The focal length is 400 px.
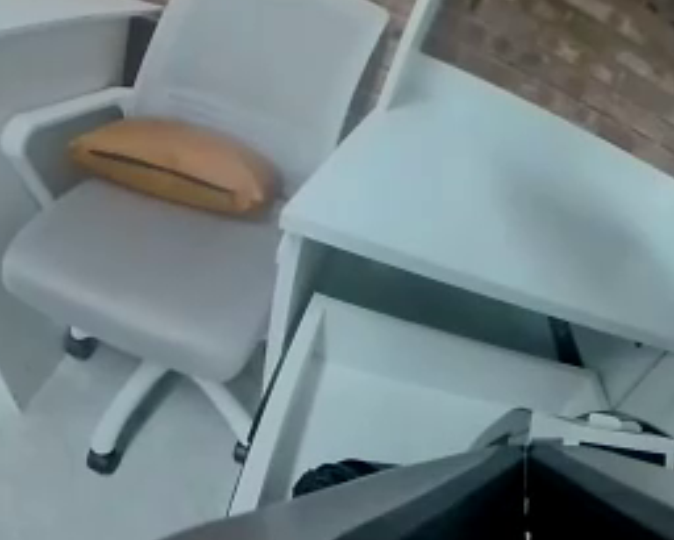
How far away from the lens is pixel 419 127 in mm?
561

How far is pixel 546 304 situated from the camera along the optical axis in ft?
0.950

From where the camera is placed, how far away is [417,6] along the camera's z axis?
0.482 m

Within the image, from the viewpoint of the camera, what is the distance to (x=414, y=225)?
0.334 meters

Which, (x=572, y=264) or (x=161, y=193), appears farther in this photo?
(x=161, y=193)

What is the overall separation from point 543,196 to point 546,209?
38 mm

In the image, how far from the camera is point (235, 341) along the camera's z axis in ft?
2.039

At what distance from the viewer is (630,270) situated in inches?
14.40

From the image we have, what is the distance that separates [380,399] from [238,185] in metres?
0.459

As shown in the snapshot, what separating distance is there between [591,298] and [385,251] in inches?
7.38

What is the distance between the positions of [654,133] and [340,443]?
36.67 inches

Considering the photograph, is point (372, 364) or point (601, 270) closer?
point (601, 270)

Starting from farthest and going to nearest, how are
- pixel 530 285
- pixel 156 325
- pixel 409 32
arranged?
pixel 156 325
pixel 409 32
pixel 530 285

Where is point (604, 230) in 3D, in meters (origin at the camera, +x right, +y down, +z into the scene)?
(0.342, -0.053, 0.438)

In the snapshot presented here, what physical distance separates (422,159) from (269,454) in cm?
34.6

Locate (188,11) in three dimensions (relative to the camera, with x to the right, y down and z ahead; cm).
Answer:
(-33.5, -49.6, 77.2)

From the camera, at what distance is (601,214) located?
0.485m

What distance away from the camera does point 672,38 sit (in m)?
0.572

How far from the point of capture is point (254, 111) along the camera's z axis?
0.814 m

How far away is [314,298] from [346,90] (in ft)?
1.668

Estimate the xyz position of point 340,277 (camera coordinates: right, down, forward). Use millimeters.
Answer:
(5, 10, 531)

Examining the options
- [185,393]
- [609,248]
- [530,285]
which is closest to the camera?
[530,285]

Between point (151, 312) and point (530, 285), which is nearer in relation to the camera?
point (530, 285)
